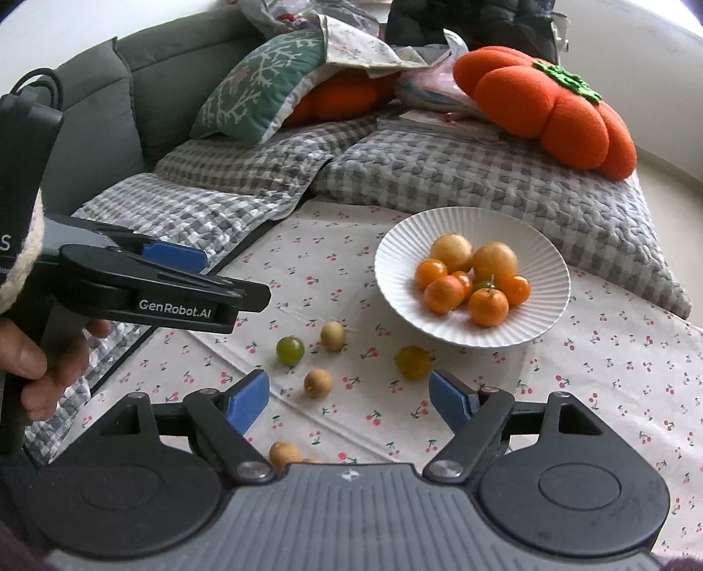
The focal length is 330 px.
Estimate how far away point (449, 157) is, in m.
0.431
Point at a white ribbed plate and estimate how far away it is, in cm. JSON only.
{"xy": [549, 281], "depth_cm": 29.7}
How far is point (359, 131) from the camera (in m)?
0.599
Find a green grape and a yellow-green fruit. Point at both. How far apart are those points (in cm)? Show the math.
Green grape: pixel (290, 350), depth ≈ 30.7 cm
Yellow-green fruit: pixel (412, 363), depth ≈ 28.0 cm
Difference in the image plane ≈ 11.2 cm
Depth difference = 30.7 - 28.0 = 2.7 cm
Distance = sqrt(difference in the image plane^2 + depth difference^2) = sqrt(11.2^2 + 2.7^2) = 11.5 cm
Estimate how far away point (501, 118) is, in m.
0.400
